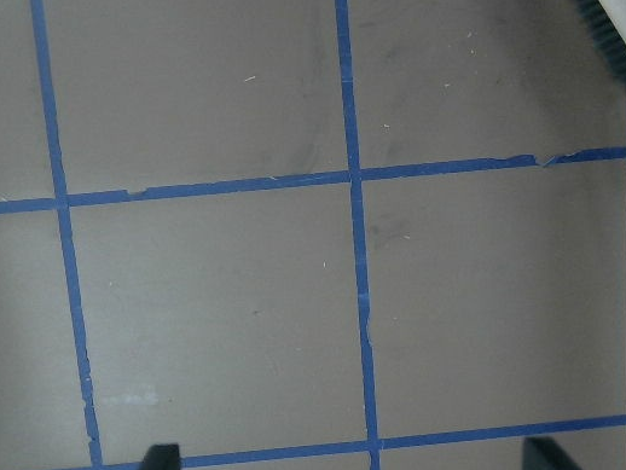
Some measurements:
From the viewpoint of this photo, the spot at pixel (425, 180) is 47 cm away.
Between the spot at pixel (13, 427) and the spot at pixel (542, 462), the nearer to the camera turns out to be the spot at pixel (542, 462).
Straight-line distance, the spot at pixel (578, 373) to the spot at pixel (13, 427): 50 cm.
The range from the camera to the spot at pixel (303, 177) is 47 cm.
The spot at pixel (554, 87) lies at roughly 47 cm from the camera.
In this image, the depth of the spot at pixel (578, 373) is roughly 50 cm.
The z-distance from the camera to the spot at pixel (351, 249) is 48 cm.
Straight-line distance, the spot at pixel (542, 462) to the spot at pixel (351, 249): 35 cm.
